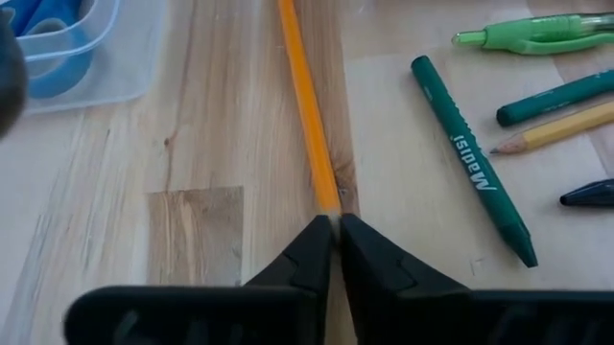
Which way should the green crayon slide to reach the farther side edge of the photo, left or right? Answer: Left.
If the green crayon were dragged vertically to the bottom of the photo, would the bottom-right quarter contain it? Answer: Yes.
